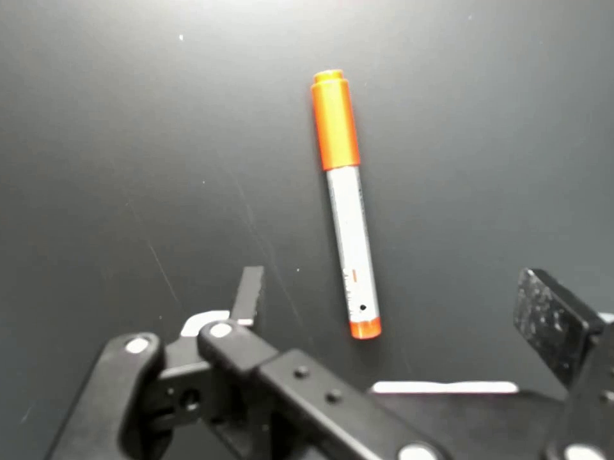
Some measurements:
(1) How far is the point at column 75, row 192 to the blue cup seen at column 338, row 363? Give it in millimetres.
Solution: This photo doesn't show any blue cup.
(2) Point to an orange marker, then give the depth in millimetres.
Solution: column 352, row 236, 242 mm
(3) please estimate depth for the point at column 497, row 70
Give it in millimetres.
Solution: Looks like 251 mm.
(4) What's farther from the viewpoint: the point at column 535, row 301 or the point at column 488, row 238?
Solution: It would be the point at column 488, row 238.
